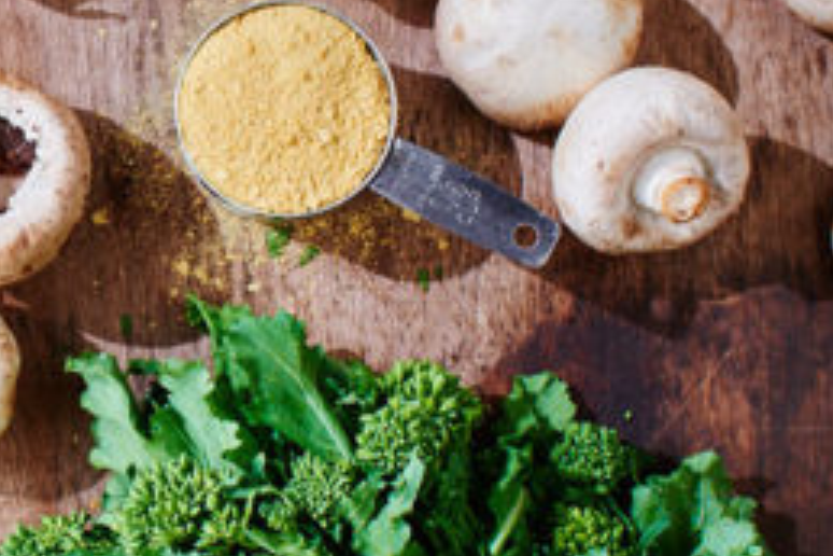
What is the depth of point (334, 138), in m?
0.618
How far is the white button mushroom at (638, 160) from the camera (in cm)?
60.5
